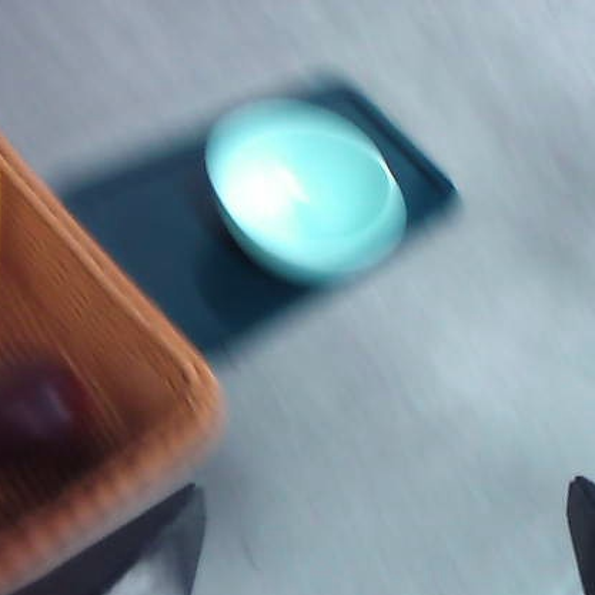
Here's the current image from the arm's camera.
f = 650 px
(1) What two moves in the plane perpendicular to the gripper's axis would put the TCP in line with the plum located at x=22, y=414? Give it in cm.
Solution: 16.8 left, 6.4 down
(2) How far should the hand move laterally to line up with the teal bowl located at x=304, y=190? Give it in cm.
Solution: 6.3 left
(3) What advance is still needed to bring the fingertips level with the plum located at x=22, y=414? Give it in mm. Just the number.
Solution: 162
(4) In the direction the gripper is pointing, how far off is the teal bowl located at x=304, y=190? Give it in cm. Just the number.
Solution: 37.8
